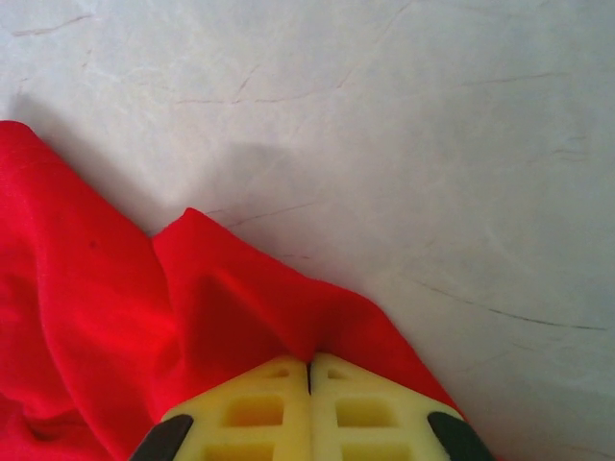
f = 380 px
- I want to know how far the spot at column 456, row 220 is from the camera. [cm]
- 7.2 cm or so.
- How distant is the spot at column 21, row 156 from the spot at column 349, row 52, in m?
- Estimated: 0.101 m.
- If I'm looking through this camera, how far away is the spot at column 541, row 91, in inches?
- Estimated at 2.4 in.
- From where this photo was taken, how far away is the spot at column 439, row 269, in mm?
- 76 mm.
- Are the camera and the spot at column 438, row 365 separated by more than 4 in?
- No
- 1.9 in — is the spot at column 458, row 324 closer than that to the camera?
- No
